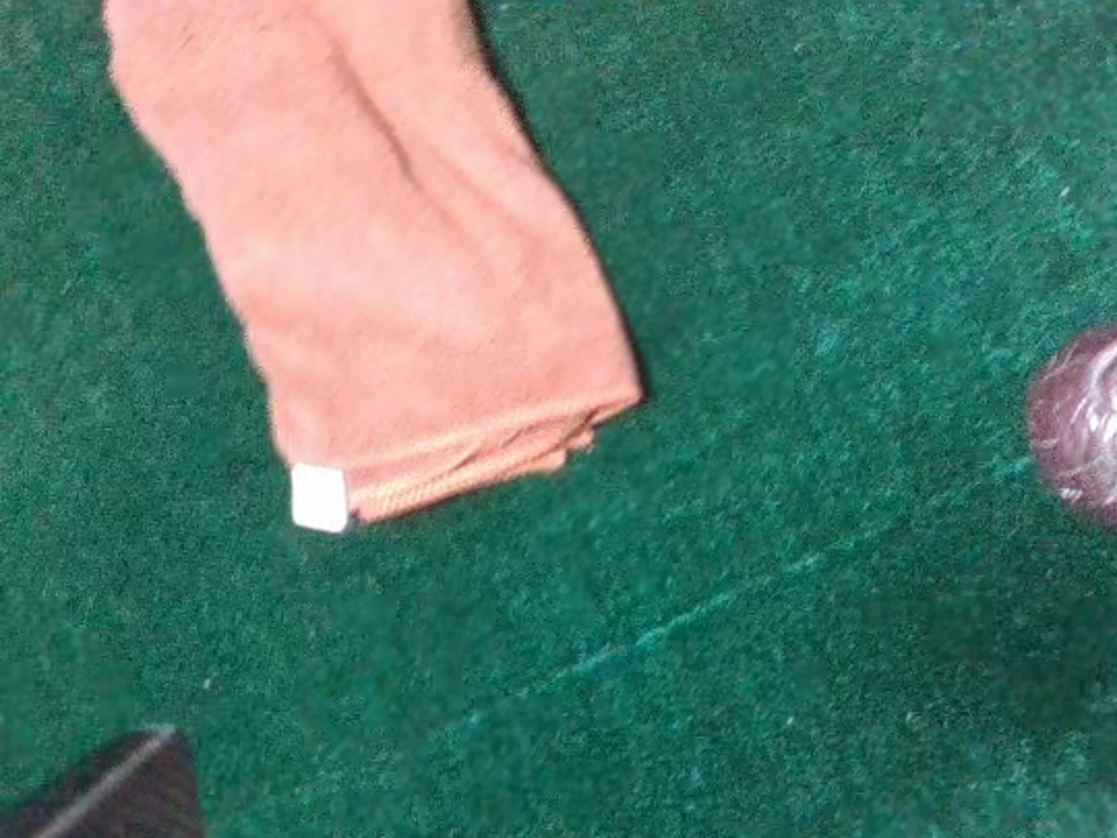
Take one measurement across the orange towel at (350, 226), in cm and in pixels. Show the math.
Physical size ≈ 10.0 cm
Edge pixels: (220, 281), (532, 151)
Apparent size = sqrt((532 - 220)^2 + (281 - 151)^2) = 338 px
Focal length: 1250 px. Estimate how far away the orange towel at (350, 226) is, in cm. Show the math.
Depth = focal length * physical size / apparent size = 1250 * 10.0 / 338 = 37.0 cm
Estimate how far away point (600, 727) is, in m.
0.390
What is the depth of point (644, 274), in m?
0.387
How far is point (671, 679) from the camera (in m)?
0.390
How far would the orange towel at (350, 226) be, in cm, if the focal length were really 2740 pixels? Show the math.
Depth = focal length * physical size / apparent size = 2740 * 10.0 / 338 = 81.1 cm
